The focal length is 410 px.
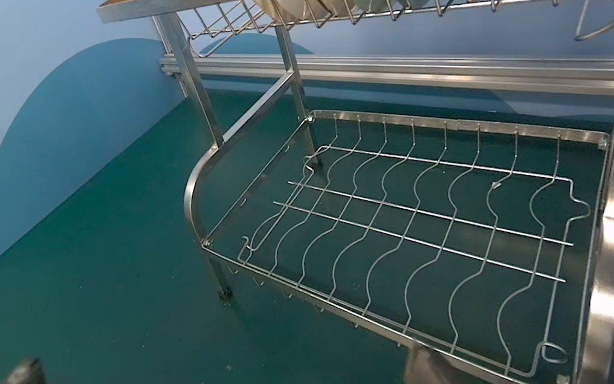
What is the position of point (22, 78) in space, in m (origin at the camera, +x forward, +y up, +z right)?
(0.632, 0.192, -0.517)

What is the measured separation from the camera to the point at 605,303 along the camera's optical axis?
257 millimetres

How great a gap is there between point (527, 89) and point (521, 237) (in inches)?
7.01

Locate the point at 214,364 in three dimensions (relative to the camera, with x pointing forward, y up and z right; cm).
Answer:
(42.3, -16.3, -9.8)

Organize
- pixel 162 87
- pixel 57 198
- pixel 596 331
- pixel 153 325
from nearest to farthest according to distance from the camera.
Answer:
pixel 596 331, pixel 153 325, pixel 57 198, pixel 162 87

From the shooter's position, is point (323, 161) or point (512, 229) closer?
point (512, 229)

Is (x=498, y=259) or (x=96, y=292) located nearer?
(x=498, y=259)

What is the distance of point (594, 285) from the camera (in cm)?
26.2

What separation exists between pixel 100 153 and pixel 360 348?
0.651 metres

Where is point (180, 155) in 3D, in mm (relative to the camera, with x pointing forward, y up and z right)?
(735, 65, -241)

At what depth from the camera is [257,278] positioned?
15.86 inches

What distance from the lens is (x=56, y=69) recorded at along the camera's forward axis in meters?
0.681

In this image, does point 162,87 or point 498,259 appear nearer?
point 498,259

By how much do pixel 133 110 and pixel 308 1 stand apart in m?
0.717

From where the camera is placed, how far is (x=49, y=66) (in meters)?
0.666

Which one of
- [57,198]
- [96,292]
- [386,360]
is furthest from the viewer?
[57,198]

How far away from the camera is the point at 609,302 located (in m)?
0.257

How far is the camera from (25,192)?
0.681m

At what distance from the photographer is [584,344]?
263mm

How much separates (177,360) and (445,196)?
1.146 ft

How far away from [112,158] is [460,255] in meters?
0.689

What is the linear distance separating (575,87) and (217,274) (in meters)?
0.436

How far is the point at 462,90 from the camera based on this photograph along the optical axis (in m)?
0.620
